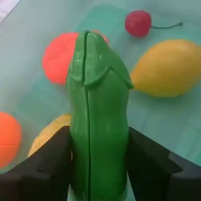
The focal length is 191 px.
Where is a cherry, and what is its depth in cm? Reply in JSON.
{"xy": [138, 22], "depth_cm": 17.8}
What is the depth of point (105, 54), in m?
0.088
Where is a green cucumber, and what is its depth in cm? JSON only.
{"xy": [97, 105], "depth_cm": 8.3}
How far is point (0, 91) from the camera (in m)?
0.221
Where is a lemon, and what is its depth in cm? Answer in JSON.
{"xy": [170, 67], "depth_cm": 14.1}
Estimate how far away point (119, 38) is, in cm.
20.4
